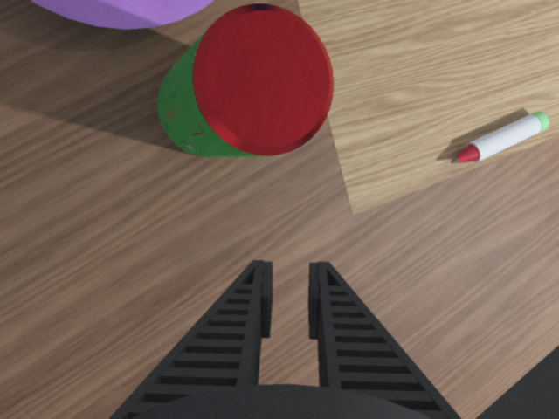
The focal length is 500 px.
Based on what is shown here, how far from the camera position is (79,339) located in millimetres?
315

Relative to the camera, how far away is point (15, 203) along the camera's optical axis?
0.295 metres

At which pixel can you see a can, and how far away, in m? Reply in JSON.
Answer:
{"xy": [248, 86], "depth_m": 0.214}

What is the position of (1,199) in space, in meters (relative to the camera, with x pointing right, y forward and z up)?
(-0.163, 0.292, 0.006)

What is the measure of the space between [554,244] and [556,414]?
147.7cm

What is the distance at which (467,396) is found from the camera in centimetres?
43.4

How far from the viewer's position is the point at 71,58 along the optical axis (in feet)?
0.980

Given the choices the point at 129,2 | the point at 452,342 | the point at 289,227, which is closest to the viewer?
the point at 129,2

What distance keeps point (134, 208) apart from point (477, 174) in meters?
0.276

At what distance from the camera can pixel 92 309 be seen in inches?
12.45

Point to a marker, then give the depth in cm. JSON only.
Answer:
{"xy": [502, 138], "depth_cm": 40.1}

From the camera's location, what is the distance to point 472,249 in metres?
0.421

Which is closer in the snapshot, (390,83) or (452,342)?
(390,83)

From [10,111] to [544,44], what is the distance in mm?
417

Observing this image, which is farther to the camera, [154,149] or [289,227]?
[289,227]

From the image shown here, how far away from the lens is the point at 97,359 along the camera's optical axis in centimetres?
32.0

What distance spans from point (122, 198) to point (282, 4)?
0.170m

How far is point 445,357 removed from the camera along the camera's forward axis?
422 mm

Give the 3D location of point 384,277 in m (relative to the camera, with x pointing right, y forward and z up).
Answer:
(0.083, 0.393, -0.053)
